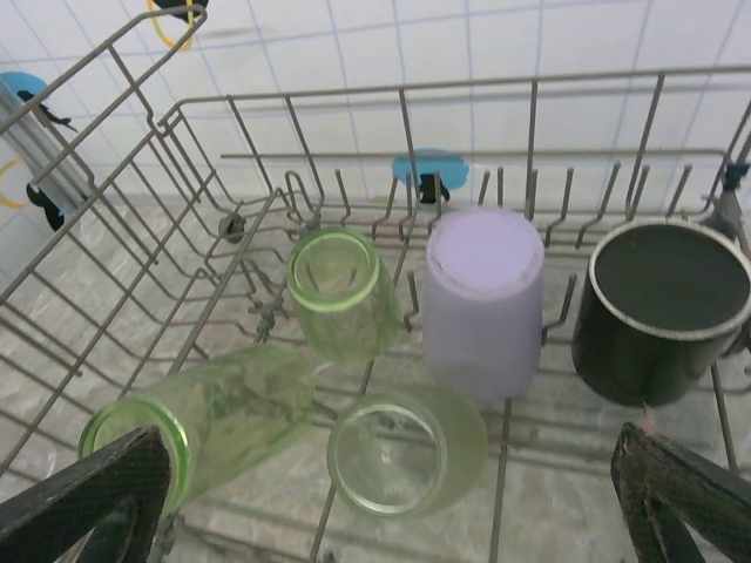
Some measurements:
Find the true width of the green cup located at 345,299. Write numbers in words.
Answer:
Seven centimetres
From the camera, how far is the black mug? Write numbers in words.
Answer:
Twenty-four centimetres
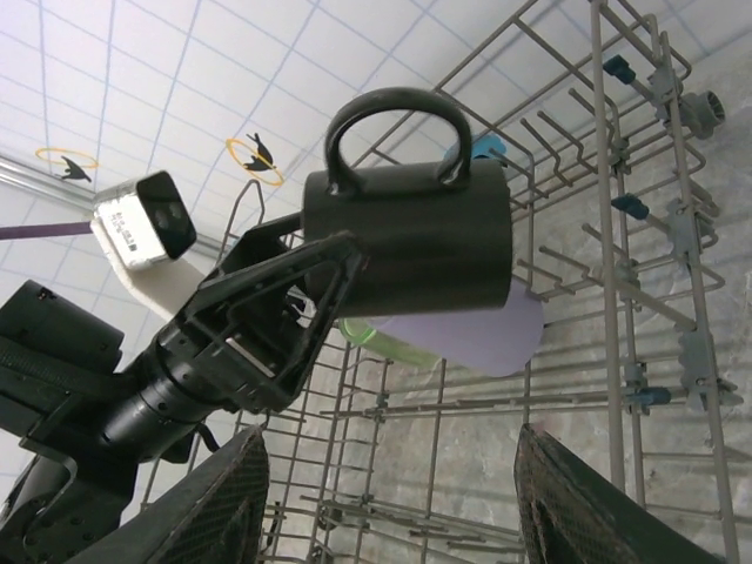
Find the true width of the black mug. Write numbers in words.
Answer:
Ten centimetres
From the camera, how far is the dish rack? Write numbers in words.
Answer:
Twenty-one centimetres
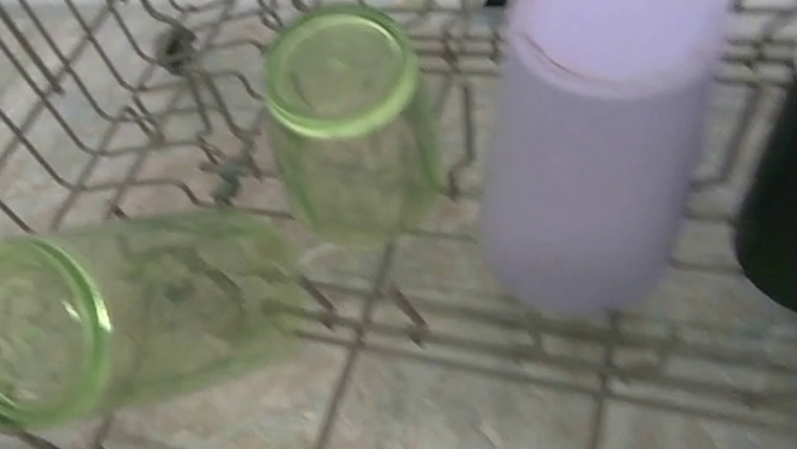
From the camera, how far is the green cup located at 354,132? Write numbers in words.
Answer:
Twenty-seven centimetres
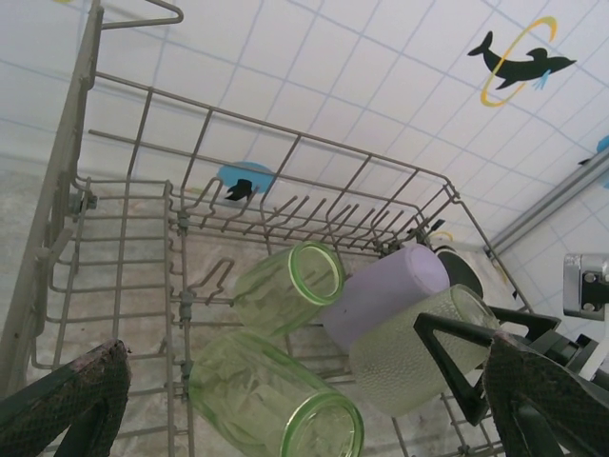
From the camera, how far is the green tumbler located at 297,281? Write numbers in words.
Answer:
Thirty-three centimetres
